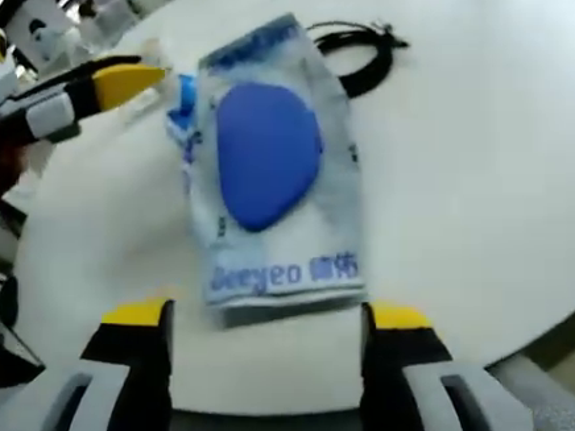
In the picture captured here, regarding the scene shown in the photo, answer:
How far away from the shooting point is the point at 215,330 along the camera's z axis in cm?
17.6

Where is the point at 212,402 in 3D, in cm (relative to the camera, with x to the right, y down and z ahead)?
(-4.5, 12.7, 15.2)

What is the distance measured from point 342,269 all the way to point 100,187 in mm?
325

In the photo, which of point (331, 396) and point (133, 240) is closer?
point (331, 396)

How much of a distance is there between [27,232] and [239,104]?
531 mm

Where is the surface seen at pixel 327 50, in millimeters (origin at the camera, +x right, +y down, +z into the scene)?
(47, -176, 263)

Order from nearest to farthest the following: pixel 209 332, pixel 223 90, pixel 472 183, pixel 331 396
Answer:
1. pixel 331 396
2. pixel 472 183
3. pixel 209 332
4. pixel 223 90

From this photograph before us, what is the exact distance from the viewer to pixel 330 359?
0.474ft

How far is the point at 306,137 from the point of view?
0.17m

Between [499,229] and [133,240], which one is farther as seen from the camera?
[133,240]

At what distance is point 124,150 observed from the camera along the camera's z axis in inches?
12.90

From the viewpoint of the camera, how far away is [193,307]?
0.19 metres

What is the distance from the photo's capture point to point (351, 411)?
4.93 inches

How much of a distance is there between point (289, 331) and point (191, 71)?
1.222ft

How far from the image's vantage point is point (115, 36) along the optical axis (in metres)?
2.01

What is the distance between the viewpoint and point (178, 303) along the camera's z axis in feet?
0.64

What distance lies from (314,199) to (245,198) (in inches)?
1.73

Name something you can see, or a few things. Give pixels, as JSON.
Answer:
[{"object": "coiled black cable", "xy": [358, 54]}, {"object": "clear pouch", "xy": [272, 169]}]
